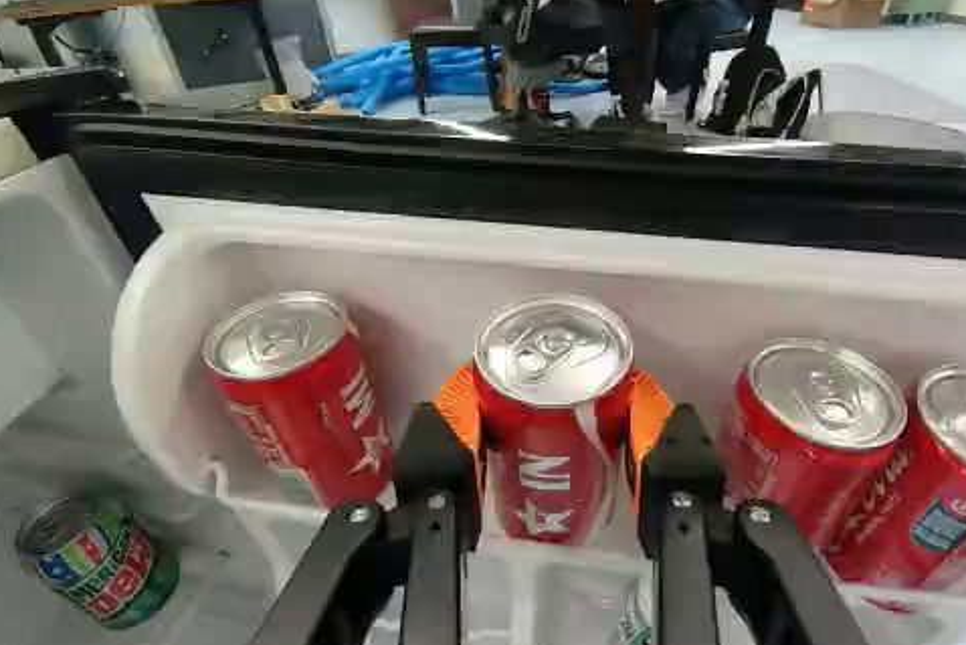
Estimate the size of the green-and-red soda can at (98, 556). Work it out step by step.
Real size ≈ 12.2 cm
Edges: (45, 508), (159, 611)
Size in the image = sqrt((159 - 45)^2 + (611 - 508)^2) = 154 px
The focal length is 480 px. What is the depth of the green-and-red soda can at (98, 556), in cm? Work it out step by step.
Distance = focal length * real size / size in the image = 480 * 12.2 / 154 = 38.0 cm
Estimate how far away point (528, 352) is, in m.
0.174
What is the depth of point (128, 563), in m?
0.365
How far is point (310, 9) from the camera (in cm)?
290.3
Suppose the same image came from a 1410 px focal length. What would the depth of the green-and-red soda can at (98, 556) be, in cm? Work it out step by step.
Distance = focal length * real size / size in the image = 1410 * 12.2 / 154 = 111.7 cm
